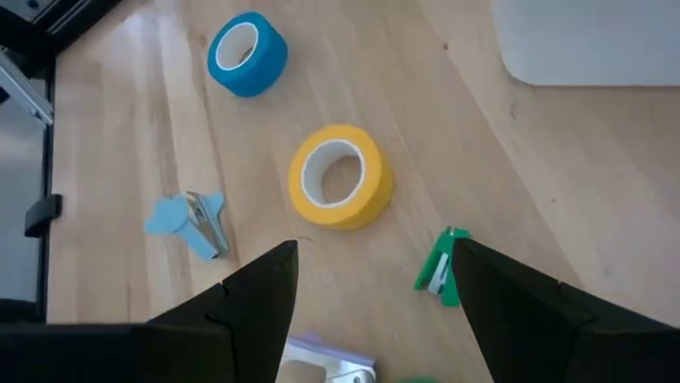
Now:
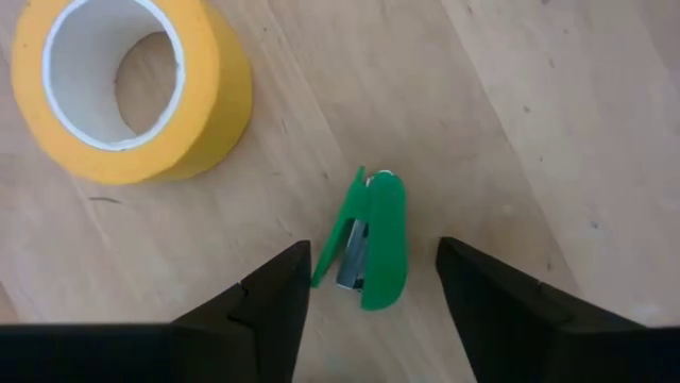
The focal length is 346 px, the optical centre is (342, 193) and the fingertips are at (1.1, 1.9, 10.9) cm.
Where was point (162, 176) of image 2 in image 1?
[344, 223]
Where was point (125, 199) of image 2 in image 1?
[316, 239]
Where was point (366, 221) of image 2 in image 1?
[448, 255]
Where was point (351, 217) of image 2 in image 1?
[440, 251]
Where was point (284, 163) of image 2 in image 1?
[406, 223]
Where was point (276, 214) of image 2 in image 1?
[399, 251]
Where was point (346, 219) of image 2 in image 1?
[438, 252]
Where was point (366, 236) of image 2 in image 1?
[448, 263]
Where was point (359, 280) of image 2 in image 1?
[441, 289]
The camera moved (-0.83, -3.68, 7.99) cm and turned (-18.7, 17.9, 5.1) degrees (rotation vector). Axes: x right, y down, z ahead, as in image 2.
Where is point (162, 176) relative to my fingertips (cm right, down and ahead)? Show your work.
Match in image 1: (344, 223)
Lens distortion: small
Without the rotation = (344, 223) rotated by (18.7, -17.9, -5.1) degrees = (228, 111)
Disparity in x = 228 - 162 = 66 px
Pixels from centre = 228 - 342 = -114 px
Depth = (focal length * move right - pixels from centre * move ahead) / disparity = (346 * (-0.83) - (-114) * 7.99) / 66 = (-287.18 - (-910.86)) / 66 = 623.68 / 66 = 9.4 cm
Right of the camera = (x - centre x) * depth / focal length = (162 - 342) * 9.4 / 346 = -4.9 cm
Down from the camera = (y - centre y) * depth / focal length = (176 - 193) * 9.4 / 346 = -0.5 cm
Offset = (right, down, depth) - fingertips = (-4.9, -0.5, 9.4) - (1.1, 1.9, 10.9) = (-6.0, -2.4, -1.5) cm
Would closing now pinch that exact spot? no
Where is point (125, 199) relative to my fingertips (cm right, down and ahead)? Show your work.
Match in image 1: (316, 239)
Lens distortion: small
Without the rotation = (316, 239) rotated by (18.7, -17.9, -5.1) degrees = (199, 131)
Disparity in x = 199 - 125 = 74 px
Pixels from centre = 199 - 342 = -143 px
Depth = (focal length * move right - pixels from centre * move ahead) / disparity = (346 * (-0.83) - (-143) * 7.99) / 74 = (-287.18 - (-1142.57)) / 74 = 855.39 / 74 = 11.6 cm
Right of the camera = (x - centre x) * depth / focal length = (125 - 342) * 11.6 / 346 = -7.3 cm
Down from the camera = (y - centre y) * depth / focal length = (199 - 193) * 11.6 / 346 = 0.2 cm
Offset = (right, down, depth) - fingertips = (-7.3, 0.2, 11.6) - (1.1, 1.9, 10.9) = (-8.4, -1.7, 0.7) cm
Would closing now pinch that exact spot? no
